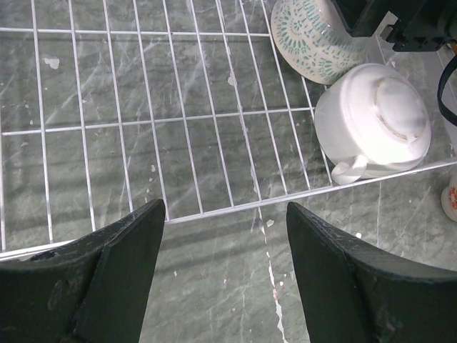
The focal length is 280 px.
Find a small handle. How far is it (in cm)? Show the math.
Pixel: (345, 174)
Endpoints: (332, 177), (366, 164)
Size in the image = sqrt((366 - 332)**2 + (177 - 164)**2) = 36 px
Real size ~ 3.1 cm
Distance = focal length * real size / size in the image = 280 * 3.1 / 36 = 24.1 cm
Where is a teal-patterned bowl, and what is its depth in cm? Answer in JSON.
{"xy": [311, 38], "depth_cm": 26.0}
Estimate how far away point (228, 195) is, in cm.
28.1
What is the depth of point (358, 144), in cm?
23.9
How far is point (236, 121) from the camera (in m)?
0.304
